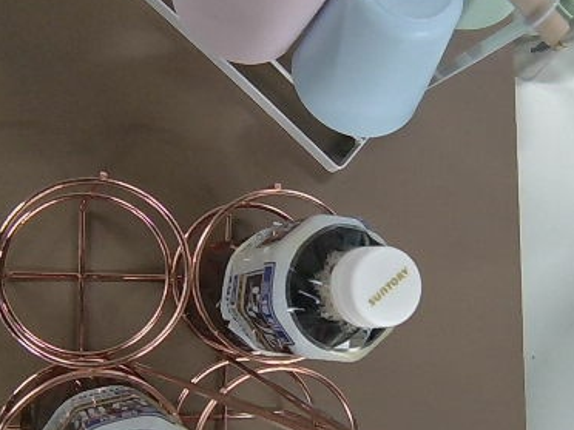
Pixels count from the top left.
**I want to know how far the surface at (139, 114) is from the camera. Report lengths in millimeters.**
454 millimetres

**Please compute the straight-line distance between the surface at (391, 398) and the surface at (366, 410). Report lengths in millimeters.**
20 millimetres

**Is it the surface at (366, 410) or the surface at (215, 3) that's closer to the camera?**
The surface at (215, 3)

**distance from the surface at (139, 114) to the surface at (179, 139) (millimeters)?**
28 millimetres

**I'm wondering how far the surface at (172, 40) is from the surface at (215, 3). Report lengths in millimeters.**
116 millimetres

